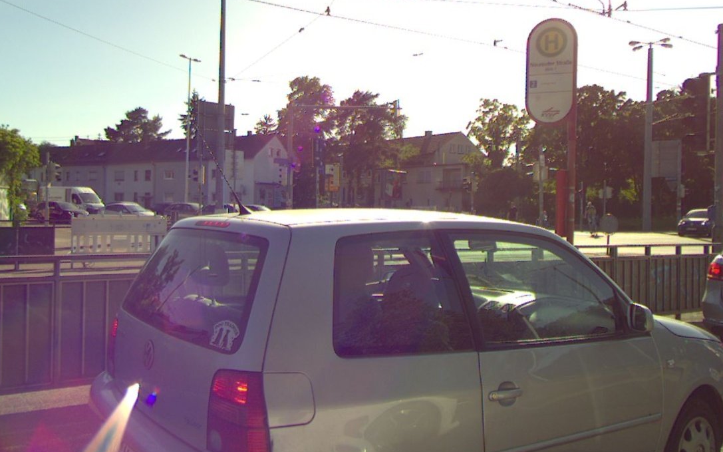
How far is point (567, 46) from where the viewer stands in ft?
25.7

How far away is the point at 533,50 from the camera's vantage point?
796 cm

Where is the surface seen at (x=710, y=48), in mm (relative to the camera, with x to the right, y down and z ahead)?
(4982, -2486, 10246)

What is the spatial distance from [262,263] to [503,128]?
74.9m

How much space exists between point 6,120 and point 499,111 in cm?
5671

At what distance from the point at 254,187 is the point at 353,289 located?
7236 centimetres

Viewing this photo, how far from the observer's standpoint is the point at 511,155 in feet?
239

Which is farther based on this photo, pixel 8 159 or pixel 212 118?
pixel 212 118

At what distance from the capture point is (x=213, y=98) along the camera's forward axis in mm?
31564

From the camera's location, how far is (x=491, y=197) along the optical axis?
7535 centimetres

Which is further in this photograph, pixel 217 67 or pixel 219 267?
pixel 217 67

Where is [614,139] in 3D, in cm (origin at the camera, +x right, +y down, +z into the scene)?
(2269, -769, 6370)

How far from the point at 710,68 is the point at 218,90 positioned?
2457 cm

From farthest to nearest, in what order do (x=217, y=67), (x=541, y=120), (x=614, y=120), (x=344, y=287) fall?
(x=614, y=120) > (x=217, y=67) > (x=541, y=120) > (x=344, y=287)

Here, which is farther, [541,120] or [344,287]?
[541,120]

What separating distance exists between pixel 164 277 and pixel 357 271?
1.02 metres

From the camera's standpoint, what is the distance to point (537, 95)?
7931mm

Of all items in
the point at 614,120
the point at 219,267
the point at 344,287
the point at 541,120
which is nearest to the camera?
the point at 219,267

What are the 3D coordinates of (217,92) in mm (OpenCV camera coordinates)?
(-7105, -6272, 31312)

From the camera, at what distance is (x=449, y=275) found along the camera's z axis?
2696 mm

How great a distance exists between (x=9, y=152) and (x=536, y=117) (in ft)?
81.4

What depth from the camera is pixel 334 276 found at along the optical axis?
317 cm

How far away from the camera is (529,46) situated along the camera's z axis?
7969 millimetres
